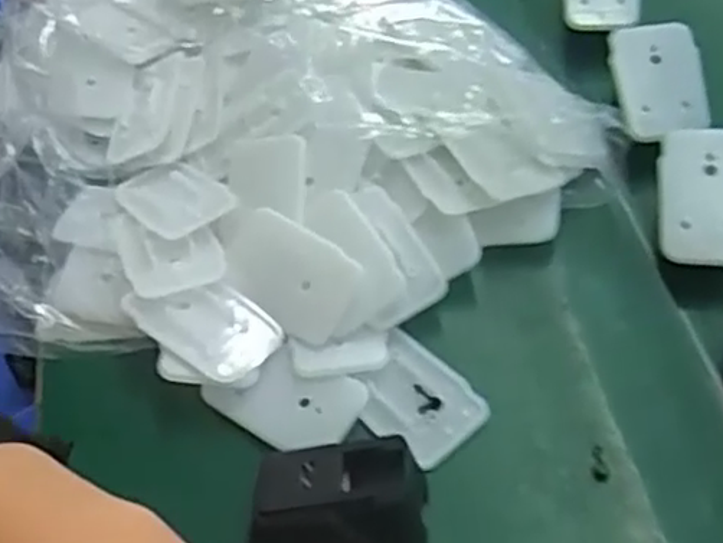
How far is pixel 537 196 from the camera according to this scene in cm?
41.1

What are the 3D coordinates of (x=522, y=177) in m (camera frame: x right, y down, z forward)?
(0.077, -0.045, 0.413)

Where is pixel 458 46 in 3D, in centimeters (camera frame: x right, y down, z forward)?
(5.0, -11.6, 44.9)

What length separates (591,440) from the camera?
35.7 centimetres

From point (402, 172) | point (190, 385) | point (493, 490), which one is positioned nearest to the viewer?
point (493, 490)

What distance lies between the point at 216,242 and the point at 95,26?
0.515 ft

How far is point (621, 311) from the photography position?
15.59 inches

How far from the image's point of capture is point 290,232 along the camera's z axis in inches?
16.04

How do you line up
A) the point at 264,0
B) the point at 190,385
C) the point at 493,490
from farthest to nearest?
the point at 264,0 → the point at 190,385 → the point at 493,490

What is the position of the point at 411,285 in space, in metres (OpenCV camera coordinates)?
(0.023, 0.007, 0.397)

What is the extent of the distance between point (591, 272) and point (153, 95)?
0.253 meters

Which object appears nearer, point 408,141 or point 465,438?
point 465,438

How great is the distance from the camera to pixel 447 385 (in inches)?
14.99

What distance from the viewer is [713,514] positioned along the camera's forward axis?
1.090 feet

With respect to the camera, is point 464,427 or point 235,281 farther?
point 235,281

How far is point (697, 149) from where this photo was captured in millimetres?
408

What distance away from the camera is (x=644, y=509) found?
1.110 feet

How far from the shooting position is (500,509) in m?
0.348

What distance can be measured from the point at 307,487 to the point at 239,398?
0.223 ft

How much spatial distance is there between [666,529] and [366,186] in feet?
0.671

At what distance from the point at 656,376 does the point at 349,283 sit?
0.140 meters

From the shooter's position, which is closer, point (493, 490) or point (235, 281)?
point (493, 490)
